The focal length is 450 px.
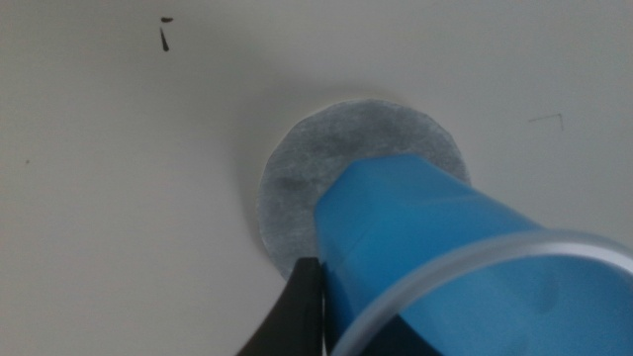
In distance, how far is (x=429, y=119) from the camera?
188 mm

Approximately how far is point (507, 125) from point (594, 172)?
1.97 inches

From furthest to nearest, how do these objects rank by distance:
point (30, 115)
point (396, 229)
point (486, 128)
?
point (486, 128) → point (30, 115) → point (396, 229)

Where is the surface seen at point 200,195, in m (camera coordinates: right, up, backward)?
(-0.049, -0.007, -0.191)

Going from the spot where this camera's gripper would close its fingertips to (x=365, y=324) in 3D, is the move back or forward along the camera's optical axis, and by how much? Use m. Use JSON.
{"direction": "back", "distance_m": 0.024}

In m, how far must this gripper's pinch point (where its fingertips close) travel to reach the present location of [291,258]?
0.073

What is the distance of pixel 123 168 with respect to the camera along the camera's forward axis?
186 millimetres

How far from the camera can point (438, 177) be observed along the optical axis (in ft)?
0.619

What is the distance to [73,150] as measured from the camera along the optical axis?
183 millimetres

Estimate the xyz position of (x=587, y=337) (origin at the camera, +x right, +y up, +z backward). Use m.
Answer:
(0.102, -0.060, -0.169)

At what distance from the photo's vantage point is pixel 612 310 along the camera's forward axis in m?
0.178

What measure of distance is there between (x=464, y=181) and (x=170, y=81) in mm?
132

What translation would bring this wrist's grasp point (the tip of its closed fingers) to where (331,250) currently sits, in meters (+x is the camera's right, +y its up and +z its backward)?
(0.002, 0.006, -0.038)

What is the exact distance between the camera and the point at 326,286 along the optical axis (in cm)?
11.7

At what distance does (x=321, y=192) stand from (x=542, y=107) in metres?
0.108

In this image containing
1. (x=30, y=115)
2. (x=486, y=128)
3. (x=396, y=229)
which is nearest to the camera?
(x=396, y=229)

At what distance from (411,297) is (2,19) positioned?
18.6 cm

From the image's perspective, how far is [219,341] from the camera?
0.654 feet

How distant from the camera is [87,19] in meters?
0.177

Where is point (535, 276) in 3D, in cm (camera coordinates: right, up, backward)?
(8.4, -3.8, -17.3)

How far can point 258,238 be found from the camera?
0.643ft

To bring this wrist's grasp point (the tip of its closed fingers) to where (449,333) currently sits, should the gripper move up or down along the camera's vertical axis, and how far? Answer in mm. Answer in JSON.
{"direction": "down", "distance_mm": 19}

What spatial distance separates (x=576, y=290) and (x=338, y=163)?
106 mm

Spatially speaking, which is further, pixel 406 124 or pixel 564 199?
pixel 564 199

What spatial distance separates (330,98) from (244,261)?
8.0 cm

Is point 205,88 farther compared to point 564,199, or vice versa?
point 564,199

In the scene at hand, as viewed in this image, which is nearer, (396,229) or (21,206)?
(396,229)
